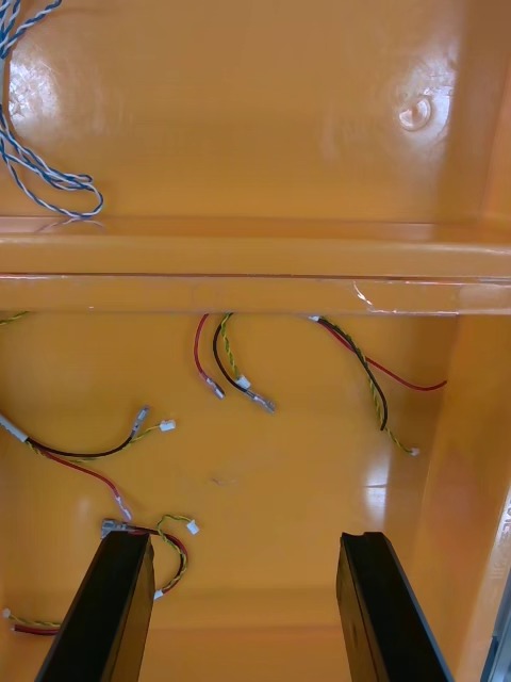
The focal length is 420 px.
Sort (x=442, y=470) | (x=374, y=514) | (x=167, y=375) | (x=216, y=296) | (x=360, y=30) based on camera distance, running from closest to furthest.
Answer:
(x=216, y=296)
(x=360, y=30)
(x=167, y=375)
(x=442, y=470)
(x=374, y=514)

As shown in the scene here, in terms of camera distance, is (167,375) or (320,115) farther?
(167,375)

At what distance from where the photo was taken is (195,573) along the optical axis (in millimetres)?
304

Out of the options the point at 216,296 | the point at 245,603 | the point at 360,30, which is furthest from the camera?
the point at 245,603

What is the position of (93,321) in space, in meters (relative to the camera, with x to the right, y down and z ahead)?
(-0.088, -0.011, 0.242)

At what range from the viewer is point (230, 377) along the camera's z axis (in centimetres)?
25.4

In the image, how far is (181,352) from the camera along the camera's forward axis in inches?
9.85

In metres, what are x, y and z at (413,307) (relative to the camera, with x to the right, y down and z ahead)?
(0.073, -0.014, 0.182)

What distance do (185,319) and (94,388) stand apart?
0.071 meters

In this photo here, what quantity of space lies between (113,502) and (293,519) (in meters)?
0.124

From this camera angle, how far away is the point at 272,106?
210mm

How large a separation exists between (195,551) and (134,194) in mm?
241

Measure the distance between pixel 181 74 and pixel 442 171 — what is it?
0.145 meters

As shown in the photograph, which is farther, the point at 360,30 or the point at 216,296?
the point at 360,30

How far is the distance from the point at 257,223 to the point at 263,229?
1.19 inches

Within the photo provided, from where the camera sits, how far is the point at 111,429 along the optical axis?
0.263 meters

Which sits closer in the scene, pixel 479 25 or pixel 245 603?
pixel 479 25

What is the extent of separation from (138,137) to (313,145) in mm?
90

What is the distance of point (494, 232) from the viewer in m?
0.209

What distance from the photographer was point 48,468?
270 mm

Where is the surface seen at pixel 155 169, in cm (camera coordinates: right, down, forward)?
(-4.7, -8.8, 21.7)

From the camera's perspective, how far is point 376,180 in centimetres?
22.5

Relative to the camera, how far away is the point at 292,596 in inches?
12.50
